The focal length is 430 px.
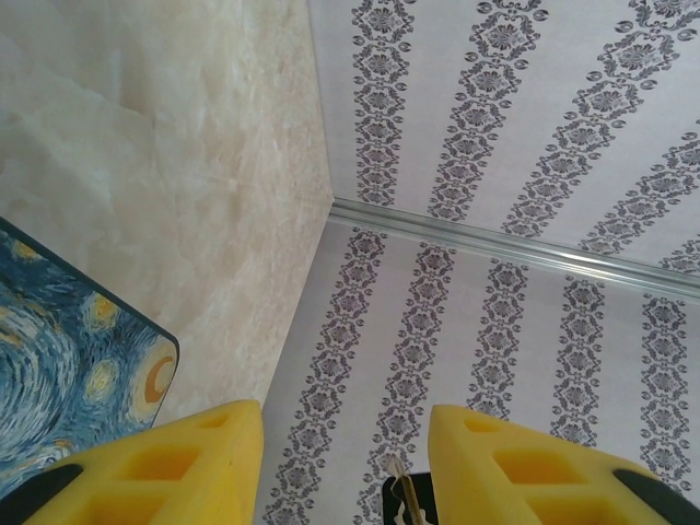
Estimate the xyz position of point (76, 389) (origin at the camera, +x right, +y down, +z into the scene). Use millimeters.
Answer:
(-81, 37, 129)

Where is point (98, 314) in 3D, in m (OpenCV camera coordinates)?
(-0.075, 0.015, 0.131)

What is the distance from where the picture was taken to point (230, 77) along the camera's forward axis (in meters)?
0.32

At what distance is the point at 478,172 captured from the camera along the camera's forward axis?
66.3 centimetres

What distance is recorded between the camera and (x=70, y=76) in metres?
0.19

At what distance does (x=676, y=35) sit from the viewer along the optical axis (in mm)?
408

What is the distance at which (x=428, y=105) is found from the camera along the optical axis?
571mm

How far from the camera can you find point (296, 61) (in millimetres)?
445

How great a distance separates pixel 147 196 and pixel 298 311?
0.53 meters

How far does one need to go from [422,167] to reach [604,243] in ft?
1.14

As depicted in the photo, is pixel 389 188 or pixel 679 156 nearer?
pixel 679 156

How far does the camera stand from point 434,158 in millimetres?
661

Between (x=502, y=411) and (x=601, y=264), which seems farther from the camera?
(x=601, y=264)

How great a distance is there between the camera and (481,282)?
0.79 metres

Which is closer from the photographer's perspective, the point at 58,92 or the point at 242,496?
the point at 242,496

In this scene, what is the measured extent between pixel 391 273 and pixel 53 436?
0.70 meters

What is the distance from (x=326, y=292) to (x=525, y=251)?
0.37 metres
